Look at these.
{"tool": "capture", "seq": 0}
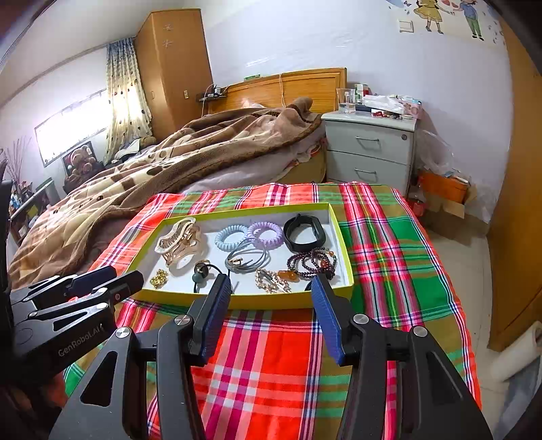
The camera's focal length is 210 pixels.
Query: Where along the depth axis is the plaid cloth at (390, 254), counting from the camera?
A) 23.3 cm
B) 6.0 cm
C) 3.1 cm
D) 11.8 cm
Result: A
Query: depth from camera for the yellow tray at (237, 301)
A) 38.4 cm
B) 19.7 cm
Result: B
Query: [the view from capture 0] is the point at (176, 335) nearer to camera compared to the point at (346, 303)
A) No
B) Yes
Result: B
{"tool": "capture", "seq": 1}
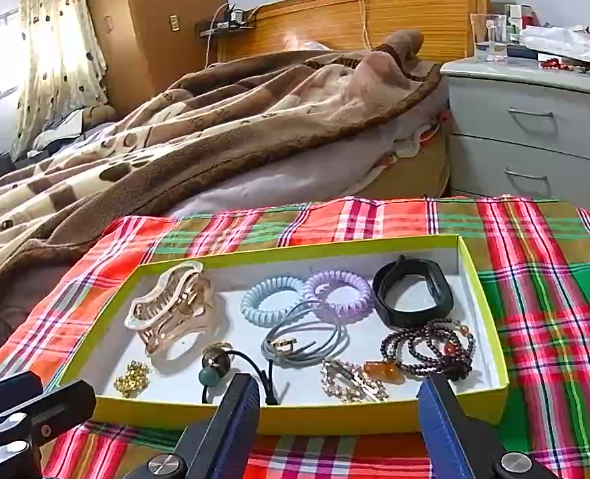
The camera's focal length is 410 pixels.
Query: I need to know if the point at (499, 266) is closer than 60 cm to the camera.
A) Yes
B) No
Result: A
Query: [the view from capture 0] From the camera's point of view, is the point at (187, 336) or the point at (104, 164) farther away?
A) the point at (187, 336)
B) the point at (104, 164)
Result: B
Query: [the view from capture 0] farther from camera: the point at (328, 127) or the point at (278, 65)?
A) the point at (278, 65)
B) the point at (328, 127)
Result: A
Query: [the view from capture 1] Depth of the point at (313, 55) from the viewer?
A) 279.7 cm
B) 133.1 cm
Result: B
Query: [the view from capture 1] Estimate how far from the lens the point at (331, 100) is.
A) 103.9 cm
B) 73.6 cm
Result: A
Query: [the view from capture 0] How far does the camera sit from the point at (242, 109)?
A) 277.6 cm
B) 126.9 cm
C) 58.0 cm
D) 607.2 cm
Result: B
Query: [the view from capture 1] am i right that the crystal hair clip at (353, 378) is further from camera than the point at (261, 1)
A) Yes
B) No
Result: B
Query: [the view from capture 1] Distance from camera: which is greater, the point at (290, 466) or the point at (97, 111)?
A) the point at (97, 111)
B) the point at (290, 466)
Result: A
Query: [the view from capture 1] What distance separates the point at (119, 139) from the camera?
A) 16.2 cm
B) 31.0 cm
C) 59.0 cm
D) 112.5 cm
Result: D
